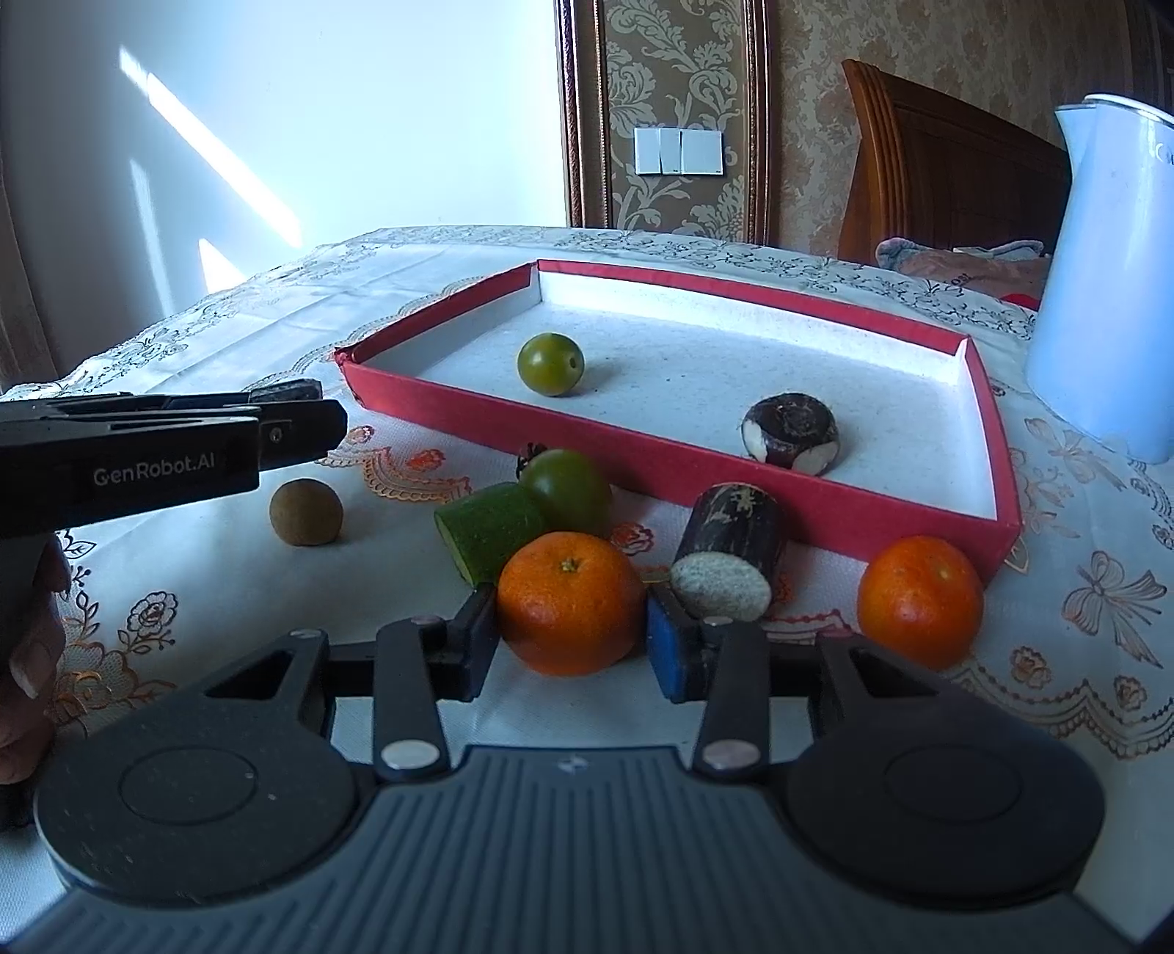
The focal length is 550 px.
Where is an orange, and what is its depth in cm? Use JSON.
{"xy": [569, 591], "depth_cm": 12.6}
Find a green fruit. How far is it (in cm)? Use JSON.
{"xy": [552, 362], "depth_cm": 27.1}
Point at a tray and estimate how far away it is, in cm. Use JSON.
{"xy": [682, 352], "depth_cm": 32.4}
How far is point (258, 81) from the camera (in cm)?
69.1
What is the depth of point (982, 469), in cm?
19.5
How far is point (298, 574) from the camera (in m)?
0.189
